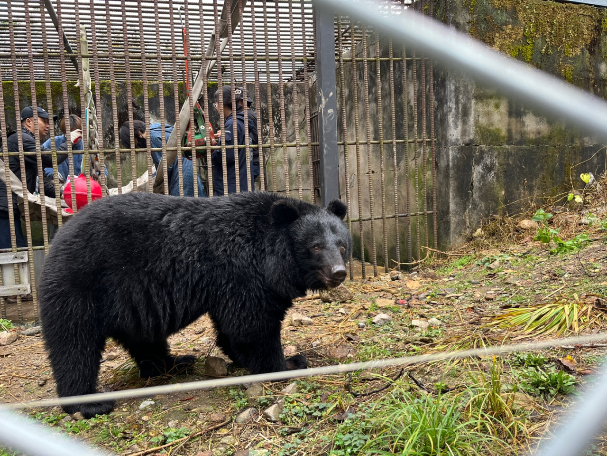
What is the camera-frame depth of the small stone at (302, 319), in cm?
472.3
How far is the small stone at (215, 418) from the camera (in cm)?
287.1
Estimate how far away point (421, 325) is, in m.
4.082
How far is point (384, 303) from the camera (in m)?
4.992
